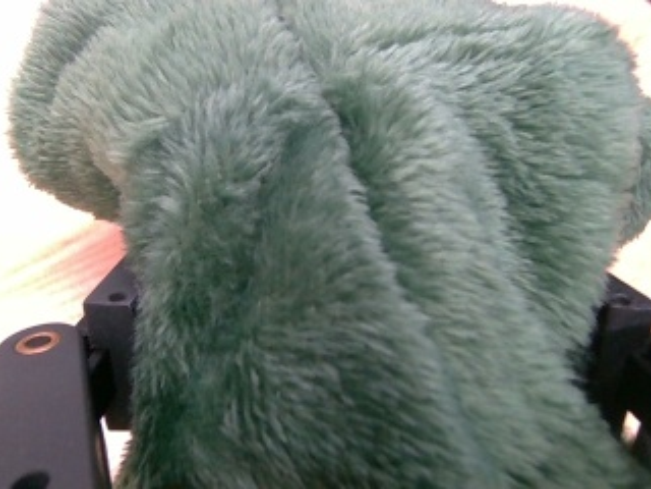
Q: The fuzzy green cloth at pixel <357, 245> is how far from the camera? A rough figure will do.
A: roughly 58 mm
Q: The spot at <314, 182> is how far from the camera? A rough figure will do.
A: roughly 61 mm
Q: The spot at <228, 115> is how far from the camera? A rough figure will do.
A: roughly 64 mm
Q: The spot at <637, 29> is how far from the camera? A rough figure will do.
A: roughly 276 mm
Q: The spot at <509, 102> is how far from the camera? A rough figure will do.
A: roughly 68 mm
